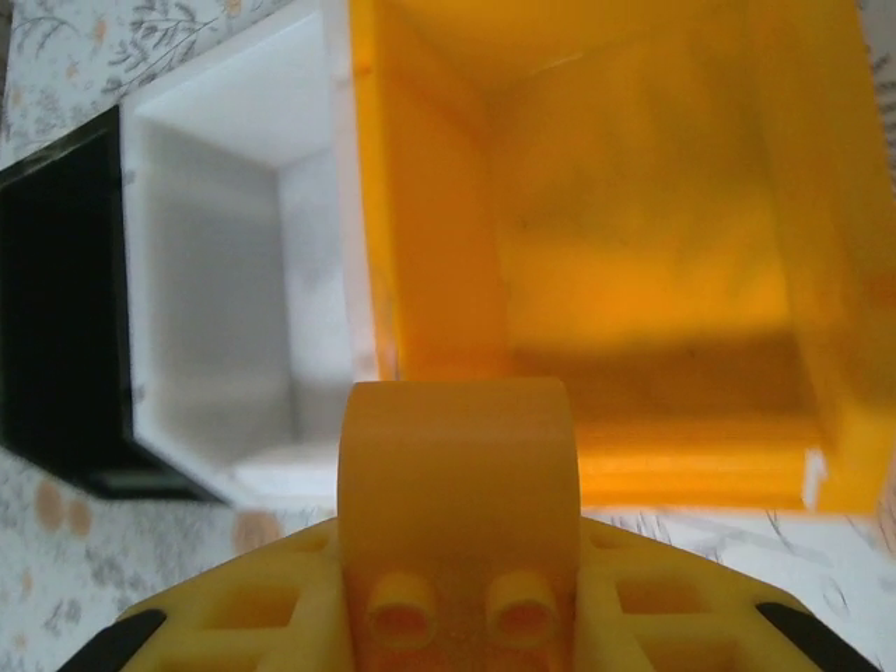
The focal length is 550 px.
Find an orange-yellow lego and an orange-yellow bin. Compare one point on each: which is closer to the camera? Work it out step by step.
Orange-yellow lego: pixel (457, 475), depth ≈ 7.2 cm
Orange-yellow bin: pixel (632, 210), depth ≈ 19.9 cm
Depths: 7.2 < 19.9
Closer: orange-yellow lego
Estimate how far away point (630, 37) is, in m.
0.199
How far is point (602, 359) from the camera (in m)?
0.202
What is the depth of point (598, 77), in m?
0.206
